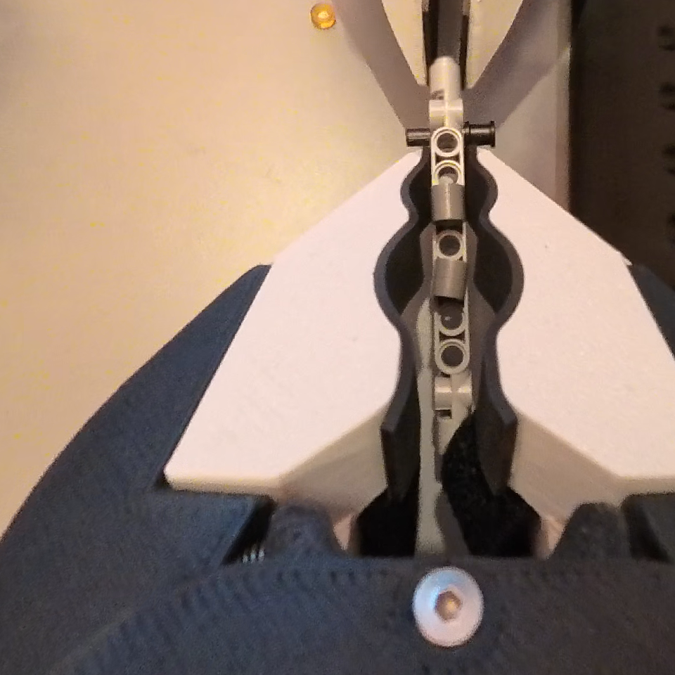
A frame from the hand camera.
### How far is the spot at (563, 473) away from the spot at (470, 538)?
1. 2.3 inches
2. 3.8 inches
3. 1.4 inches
1

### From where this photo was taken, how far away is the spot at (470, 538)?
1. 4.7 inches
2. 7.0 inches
1

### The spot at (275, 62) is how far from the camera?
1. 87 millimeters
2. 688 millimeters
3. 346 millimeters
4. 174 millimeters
4

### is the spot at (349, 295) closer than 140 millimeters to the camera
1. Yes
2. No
1

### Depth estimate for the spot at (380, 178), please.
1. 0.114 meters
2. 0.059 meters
1

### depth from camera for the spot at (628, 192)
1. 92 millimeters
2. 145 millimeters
2

